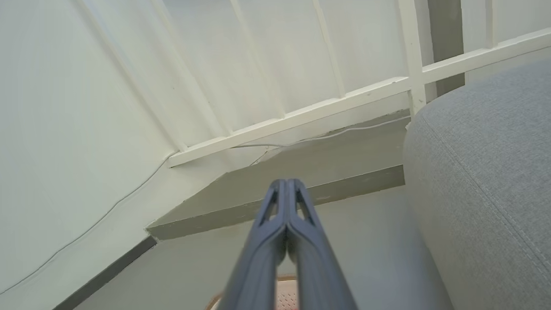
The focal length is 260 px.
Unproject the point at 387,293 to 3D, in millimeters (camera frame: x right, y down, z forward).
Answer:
(230, 283, 513)

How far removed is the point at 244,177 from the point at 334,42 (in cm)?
59.6

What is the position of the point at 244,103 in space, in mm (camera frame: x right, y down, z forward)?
(-127, -212, 1090)

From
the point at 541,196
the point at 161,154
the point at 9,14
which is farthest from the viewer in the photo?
the point at 161,154

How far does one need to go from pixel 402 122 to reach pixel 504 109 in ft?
1.94

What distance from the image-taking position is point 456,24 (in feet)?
2.71

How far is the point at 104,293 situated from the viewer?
865 mm

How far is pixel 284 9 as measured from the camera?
2.976 feet

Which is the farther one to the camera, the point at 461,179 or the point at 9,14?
the point at 9,14

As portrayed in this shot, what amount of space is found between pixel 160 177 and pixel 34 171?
1.181 ft

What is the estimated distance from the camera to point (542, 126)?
0.27m

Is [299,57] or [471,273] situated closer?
[471,273]

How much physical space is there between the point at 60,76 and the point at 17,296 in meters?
0.70

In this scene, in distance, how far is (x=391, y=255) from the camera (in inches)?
22.79

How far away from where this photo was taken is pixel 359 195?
2.564 feet

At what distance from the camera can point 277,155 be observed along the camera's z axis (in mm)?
1068

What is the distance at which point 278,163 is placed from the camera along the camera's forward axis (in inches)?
39.39

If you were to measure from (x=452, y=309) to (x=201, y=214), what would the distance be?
0.74 metres

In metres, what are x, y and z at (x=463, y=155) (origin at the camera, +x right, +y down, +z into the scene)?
(0.234, 0.001, 0.315)

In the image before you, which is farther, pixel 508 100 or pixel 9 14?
pixel 9 14

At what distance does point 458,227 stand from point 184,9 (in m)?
1.00

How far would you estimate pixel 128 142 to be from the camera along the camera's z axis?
88.4 cm

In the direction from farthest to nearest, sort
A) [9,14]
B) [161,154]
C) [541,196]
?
[161,154] > [9,14] > [541,196]
